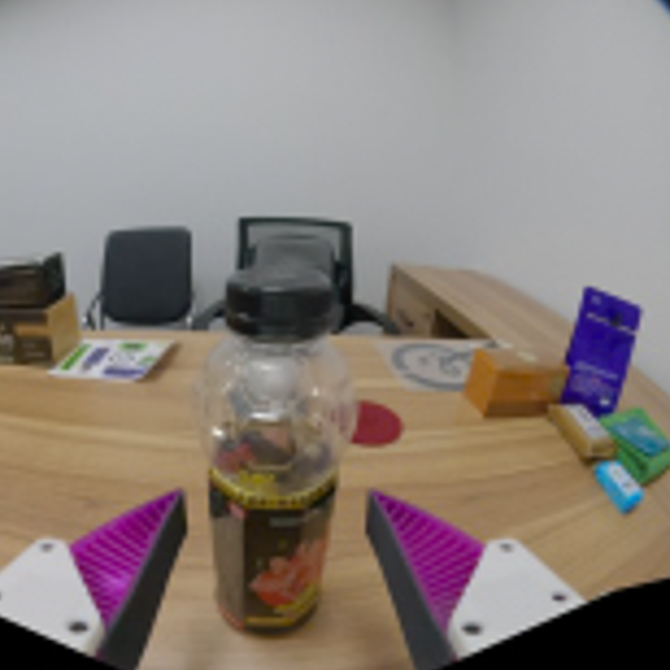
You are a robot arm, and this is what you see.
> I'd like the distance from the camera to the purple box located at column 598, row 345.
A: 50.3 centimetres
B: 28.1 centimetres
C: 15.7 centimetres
A
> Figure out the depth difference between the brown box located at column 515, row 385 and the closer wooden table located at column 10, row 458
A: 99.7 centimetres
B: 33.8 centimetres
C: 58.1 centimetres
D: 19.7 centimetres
D
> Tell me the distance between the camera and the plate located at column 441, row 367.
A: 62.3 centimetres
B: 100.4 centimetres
A
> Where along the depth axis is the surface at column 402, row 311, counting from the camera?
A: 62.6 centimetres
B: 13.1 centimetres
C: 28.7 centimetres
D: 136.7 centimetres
D
